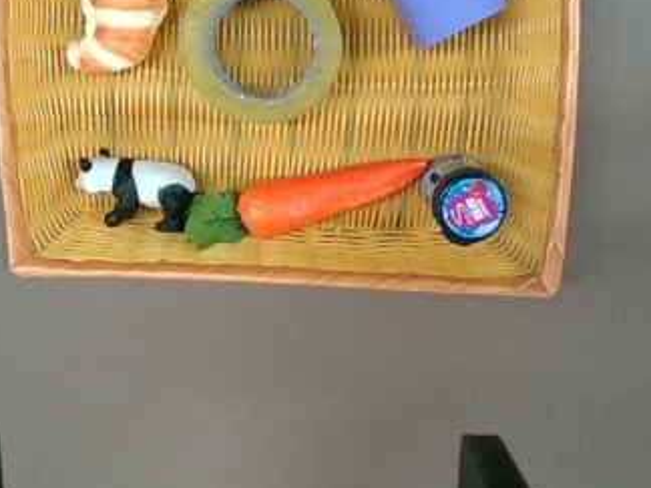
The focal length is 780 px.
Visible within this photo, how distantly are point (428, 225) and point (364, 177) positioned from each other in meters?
0.063

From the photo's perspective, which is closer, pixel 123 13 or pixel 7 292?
pixel 123 13

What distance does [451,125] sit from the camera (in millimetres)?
589

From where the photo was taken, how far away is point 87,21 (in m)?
0.537

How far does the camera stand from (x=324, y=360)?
63.6cm

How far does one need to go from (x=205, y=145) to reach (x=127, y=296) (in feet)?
0.454

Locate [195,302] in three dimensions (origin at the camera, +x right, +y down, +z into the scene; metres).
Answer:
(-0.104, 0.046, 0.623)

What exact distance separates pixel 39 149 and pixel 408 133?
0.907 feet

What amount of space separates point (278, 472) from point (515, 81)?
0.366 meters

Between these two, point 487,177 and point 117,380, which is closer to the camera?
point 487,177

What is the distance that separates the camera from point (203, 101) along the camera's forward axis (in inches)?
22.95

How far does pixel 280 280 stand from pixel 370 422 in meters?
0.167

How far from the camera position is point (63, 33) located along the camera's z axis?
0.562 meters

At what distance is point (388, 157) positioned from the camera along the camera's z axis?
0.595 meters

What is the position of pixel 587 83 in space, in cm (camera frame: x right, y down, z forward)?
(19.6, -12.1, 58.7)

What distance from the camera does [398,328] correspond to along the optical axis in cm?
63.0

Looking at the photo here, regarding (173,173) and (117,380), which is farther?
(117,380)

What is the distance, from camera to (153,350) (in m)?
0.631

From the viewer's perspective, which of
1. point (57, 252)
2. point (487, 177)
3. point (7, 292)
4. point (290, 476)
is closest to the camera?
point (487, 177)

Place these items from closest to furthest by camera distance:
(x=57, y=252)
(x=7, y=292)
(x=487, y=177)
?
1. (x=487, y=177)
2. (x=57, y=252)
3. (x=7, y=292)

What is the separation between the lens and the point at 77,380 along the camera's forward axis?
636 mm

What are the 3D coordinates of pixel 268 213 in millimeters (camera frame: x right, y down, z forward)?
(-43, -23, 573)

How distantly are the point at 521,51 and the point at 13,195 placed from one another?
379 millimetres
